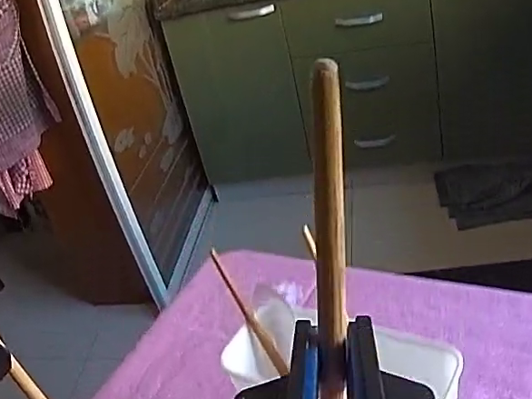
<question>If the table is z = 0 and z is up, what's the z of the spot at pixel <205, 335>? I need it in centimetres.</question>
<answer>0.0</answer>
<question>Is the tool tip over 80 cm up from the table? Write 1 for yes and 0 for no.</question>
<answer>0</answer>
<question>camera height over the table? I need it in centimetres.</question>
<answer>42.2</answer>
